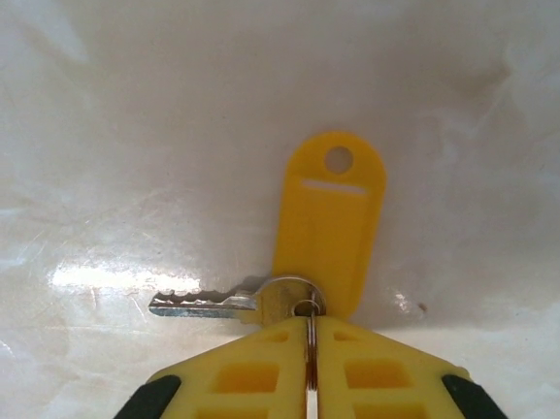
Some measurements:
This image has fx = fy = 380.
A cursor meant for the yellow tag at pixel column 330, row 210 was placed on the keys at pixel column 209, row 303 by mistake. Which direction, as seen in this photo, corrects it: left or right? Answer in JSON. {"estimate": "right"}
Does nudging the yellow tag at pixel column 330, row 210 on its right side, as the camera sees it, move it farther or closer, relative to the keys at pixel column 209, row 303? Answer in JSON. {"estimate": "closer"}
